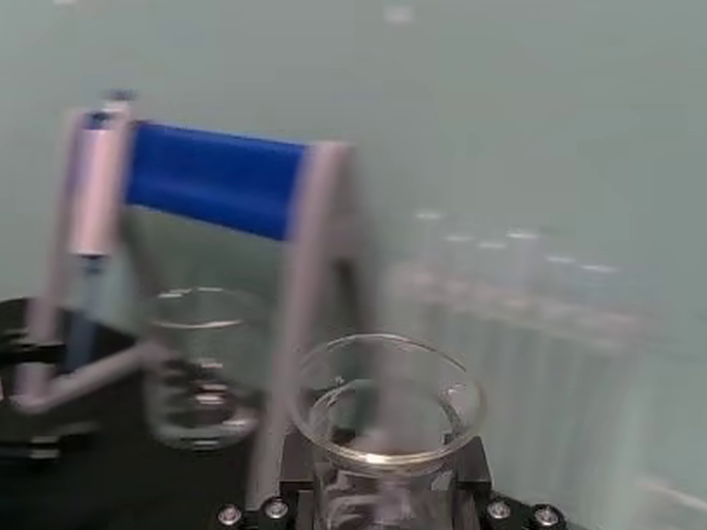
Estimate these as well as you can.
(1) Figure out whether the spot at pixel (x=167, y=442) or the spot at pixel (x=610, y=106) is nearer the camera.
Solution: The spot at pixel (x=610, y=106)
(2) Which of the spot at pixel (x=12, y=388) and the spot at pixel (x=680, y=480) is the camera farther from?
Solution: The spot at pixel (x=12, y=388)
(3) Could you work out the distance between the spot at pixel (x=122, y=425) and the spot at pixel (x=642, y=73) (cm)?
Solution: Roughly 50.1 cm
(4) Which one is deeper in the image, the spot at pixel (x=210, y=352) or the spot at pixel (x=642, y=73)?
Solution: The spot at pixel (x=210, y=352)
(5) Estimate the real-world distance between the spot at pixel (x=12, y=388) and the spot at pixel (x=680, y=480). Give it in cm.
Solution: Roughly 57.5 cm
